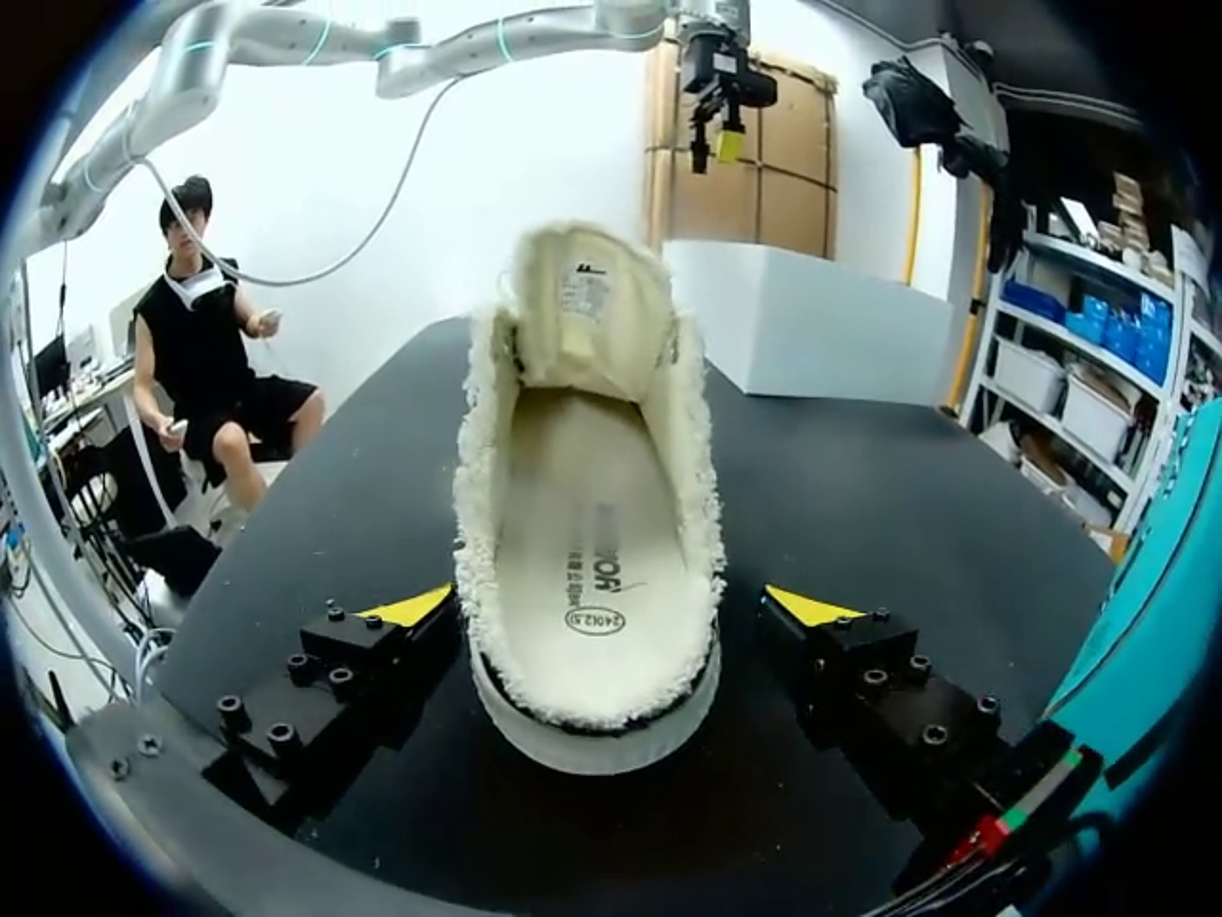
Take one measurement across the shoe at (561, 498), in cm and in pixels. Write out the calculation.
Physical size ≈ 7.4 cm
Endpoints: (455, 501), (716, 495)
Size in pixels = √((716 − 455)² + (501 − 495)²) = 261 px
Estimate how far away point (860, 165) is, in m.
1.07
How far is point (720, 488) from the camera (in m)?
0.23
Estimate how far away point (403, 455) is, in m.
0.24
